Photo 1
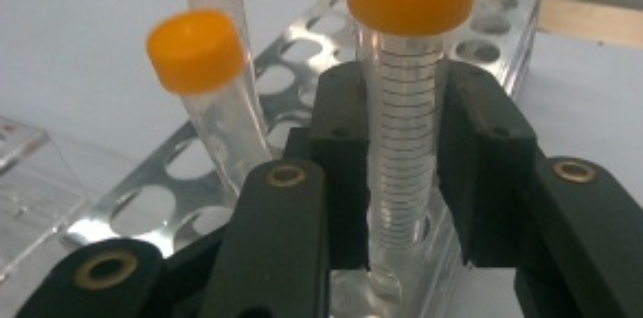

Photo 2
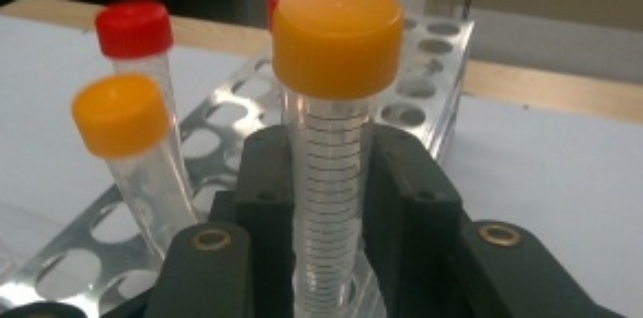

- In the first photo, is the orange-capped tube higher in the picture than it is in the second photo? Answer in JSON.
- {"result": "yes"}
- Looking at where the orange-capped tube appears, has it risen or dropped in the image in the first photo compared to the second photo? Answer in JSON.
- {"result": "risen"}
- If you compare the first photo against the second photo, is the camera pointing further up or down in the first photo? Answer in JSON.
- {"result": "down"}
